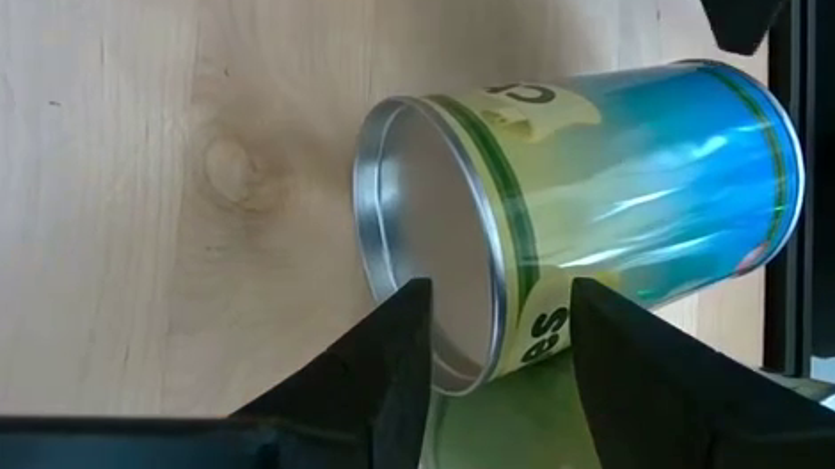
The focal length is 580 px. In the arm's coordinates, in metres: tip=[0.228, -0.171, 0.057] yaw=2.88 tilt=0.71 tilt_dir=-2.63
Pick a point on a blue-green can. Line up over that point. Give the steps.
Blue-green can: at (583, 221)
Going straight down, the gripper lands at: (499, 300)
Offset right in the picture ≈ 0.016 m
Offset up in the picture ≈ 0.016 m
Picture right, in the arm's axes = (cos(yaw), sin(yaw)) = (cos(2.88), sin(2.88)) = (-0.966, 0.259)
Picture up, in the arm's axes = (-sin(yaw), cos(yaw)) = (-0.259, -0.966)
Move = offset right × picture right + offset up × picture up = 0.016 × (-0.966, 0.259) + 0.016 × (-0.259, -0.966) = (-0.020, -0.011) m
Target = tip + move = (0.228, -0.171) + (-0.020, -0.011) = (0.208, -0.182) m
Distance to move = √((-0.020)² + (-0.011)²) = 0.023 m
Lined up already (within 0.02 m)? 0.023 ≥ 0.02, so no
